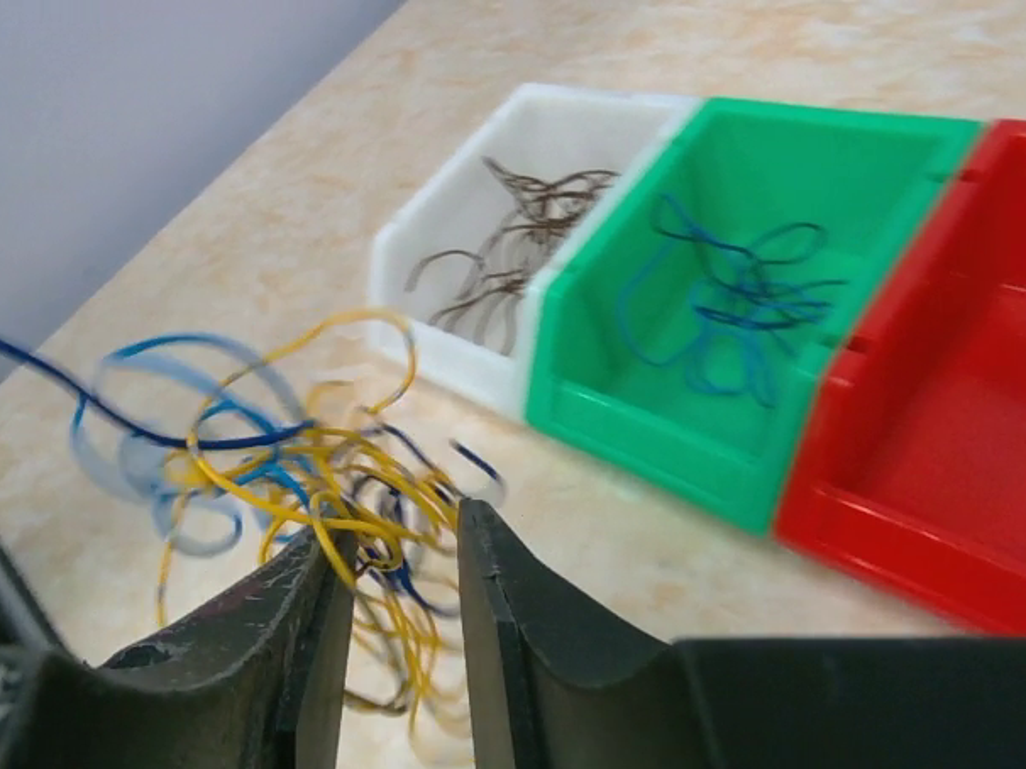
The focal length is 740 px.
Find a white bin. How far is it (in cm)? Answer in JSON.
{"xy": [561, 131], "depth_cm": 43.0}
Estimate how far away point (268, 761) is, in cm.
6.6
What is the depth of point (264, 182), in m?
0.673
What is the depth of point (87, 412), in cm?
56.5
